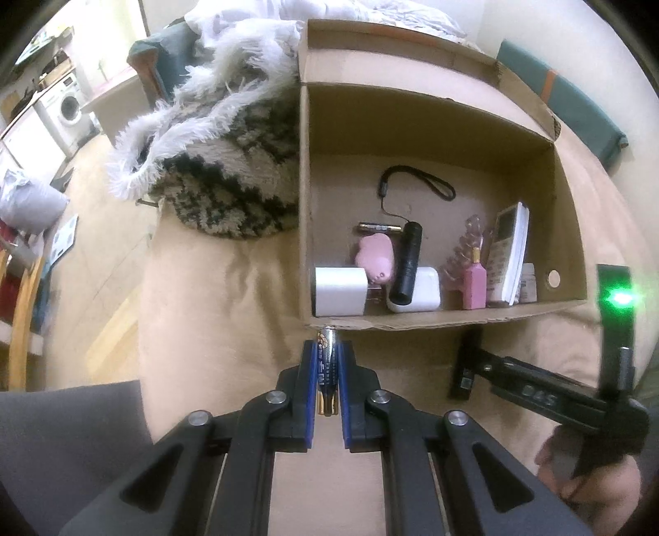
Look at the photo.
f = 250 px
What's the extra depth of the spot at pixel (377, 159) beyond the spot at pixel (398, 327)?
=> approx. 0.117 metres
Where in the image do you see a dark battery, and how far from the camera (in m)?
=> (328, 363), 0.107 metres
Locate the patterned fringed blanket and estimate the distance from the camera (m).
=> (214, 165), 0.209 metres
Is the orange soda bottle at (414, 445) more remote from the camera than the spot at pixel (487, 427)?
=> not visible
Point to the open cardboard box.
=> (411, 324)
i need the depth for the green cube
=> no green cube visible
